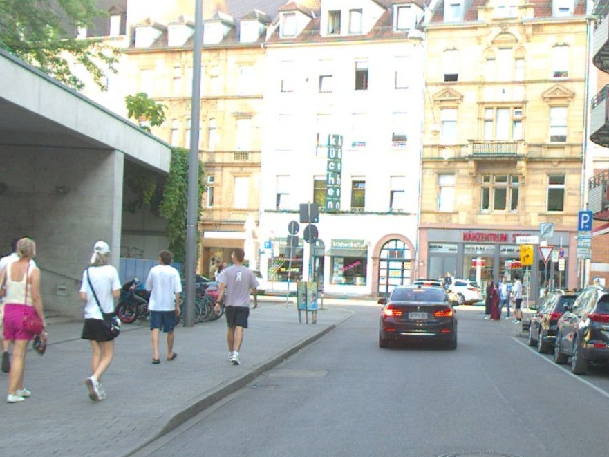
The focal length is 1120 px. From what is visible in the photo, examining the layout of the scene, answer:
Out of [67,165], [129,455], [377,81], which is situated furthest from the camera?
[377,81]

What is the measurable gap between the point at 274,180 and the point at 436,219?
480 inches

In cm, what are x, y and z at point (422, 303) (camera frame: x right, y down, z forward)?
(262, 158, 2482)

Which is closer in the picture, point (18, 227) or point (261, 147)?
point (18, 227)

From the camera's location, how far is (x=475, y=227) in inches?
2715

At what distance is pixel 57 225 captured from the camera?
95.4 ft

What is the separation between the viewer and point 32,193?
29185 millimetres

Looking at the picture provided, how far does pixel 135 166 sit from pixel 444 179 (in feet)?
131

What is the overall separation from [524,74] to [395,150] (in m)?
9.58

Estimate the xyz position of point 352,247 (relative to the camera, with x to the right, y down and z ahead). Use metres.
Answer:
(3.13, 1.19, 73.33)

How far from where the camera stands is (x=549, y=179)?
221 feet

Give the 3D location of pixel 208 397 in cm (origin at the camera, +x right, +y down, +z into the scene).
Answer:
(-120, 204, 1430)

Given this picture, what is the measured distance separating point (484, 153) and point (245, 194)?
17981mm

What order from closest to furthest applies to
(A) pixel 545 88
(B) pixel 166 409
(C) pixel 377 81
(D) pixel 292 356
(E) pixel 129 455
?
(E) pixel 129 455 < (B) pixel 166 409 < (D) pixel 292 356 < (A) pixel 545 88 < (C) pixel 377 81

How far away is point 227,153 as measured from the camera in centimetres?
7842

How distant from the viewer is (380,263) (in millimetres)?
72457

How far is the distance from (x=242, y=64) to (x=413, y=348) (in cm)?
5438

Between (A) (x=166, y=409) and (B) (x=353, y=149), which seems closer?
(A) (x=166, y=409)

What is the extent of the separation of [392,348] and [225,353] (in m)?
4.50

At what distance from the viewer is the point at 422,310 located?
969 inches

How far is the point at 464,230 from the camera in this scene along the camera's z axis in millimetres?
69498

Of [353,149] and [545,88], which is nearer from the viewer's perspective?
[545,88]

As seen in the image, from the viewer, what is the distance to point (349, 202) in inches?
2900
